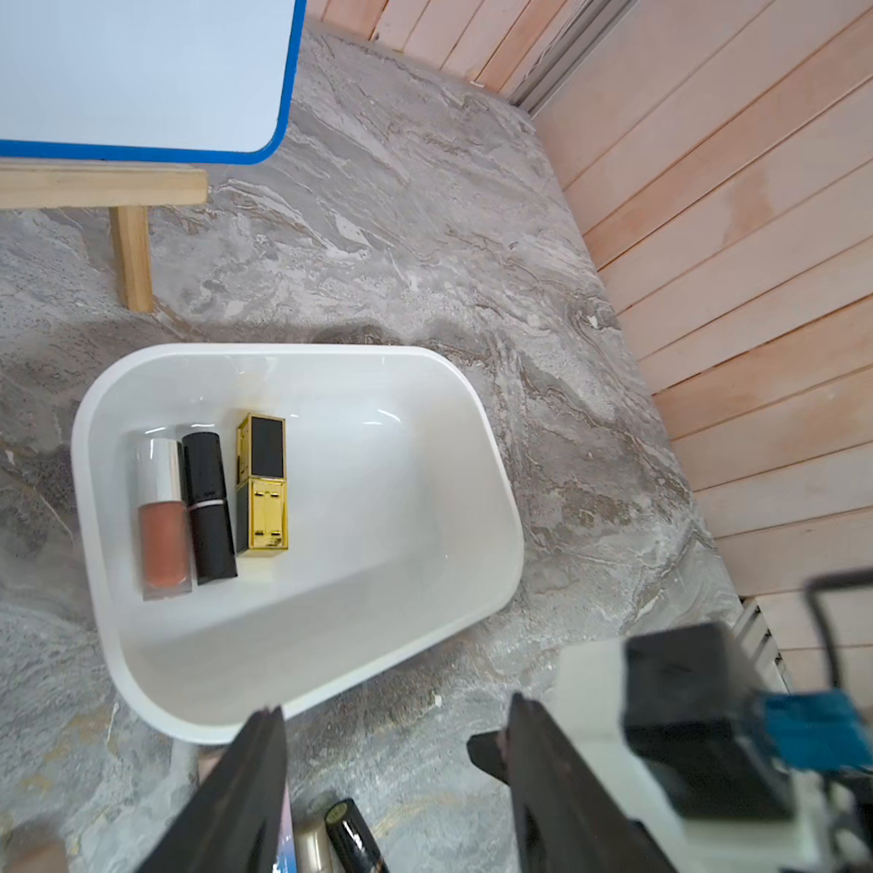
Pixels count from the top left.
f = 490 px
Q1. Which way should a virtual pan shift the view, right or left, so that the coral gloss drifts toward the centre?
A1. left

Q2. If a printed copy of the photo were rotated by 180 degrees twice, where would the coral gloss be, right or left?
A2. left

